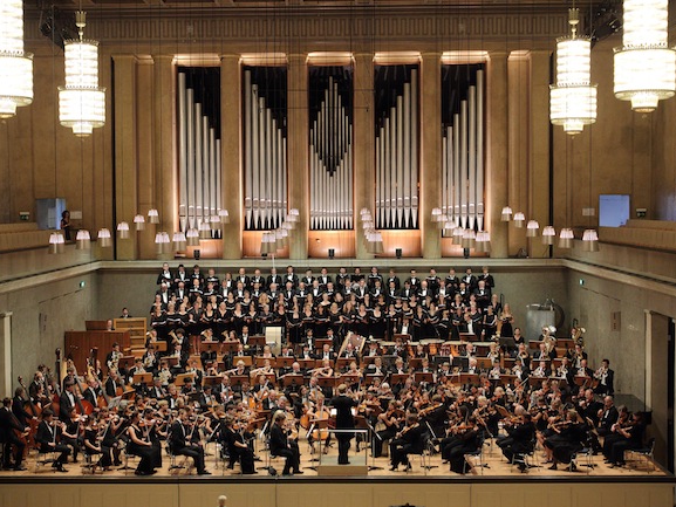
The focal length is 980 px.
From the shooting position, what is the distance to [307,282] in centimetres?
2259

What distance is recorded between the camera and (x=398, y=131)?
79.9ft

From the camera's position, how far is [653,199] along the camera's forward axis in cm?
2321

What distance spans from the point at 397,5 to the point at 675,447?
1248cm

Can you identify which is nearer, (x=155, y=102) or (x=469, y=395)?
(x=469, y=395)

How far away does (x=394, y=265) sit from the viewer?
78.0ft

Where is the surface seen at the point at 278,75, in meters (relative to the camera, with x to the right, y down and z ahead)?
(-1.51, -4.51, 24.70)

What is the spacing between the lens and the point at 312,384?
16.8 m

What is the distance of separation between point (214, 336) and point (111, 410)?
5.82 m

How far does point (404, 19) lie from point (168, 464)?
13.0 metres

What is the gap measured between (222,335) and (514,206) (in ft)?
26.3

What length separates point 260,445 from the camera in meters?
16.7

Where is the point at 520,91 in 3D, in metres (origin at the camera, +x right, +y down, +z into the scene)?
(4.52, -4.00, 24.23)

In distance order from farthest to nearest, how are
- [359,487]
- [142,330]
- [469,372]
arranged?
[142,330] → [469,372] → [359,487]

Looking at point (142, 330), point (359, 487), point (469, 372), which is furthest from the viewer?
point (142, 330)

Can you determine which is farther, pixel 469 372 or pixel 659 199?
pixel 659 199

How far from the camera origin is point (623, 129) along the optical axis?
23.5 meters

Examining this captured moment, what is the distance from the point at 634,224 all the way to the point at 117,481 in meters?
12.5

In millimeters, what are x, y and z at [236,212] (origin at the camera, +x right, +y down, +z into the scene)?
(-2547, -1024, 24355)

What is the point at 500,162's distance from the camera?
24.3 metres

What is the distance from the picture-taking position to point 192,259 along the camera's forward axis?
2423 cm

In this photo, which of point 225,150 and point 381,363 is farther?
point 225,150

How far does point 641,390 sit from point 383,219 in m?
8.79
